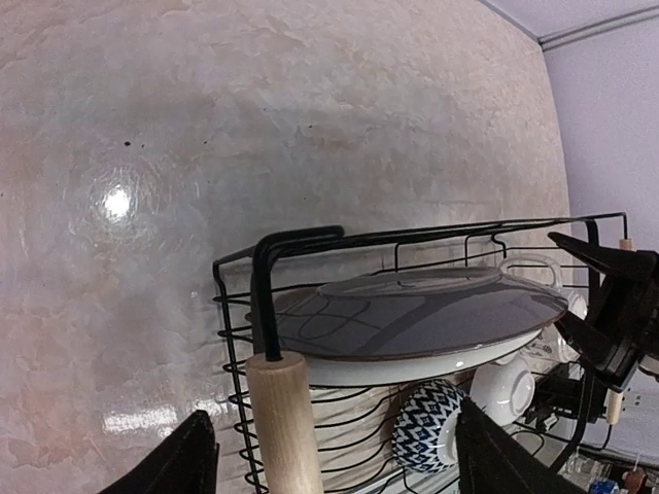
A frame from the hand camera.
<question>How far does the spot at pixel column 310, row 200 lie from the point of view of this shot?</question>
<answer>33.0 centimeters.</answer>
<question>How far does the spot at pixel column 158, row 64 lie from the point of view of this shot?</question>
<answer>25.3 centimeters.</answer>
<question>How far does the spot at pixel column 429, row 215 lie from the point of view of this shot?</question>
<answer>41.4 centimeters.</answer>
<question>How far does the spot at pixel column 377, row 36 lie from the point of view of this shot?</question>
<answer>38.1 centimeters.</answer>
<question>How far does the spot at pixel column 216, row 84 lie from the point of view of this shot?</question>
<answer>28.2 centimeters.</answer>
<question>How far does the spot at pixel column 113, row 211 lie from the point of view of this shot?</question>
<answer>23.9 centimeters.</answer>
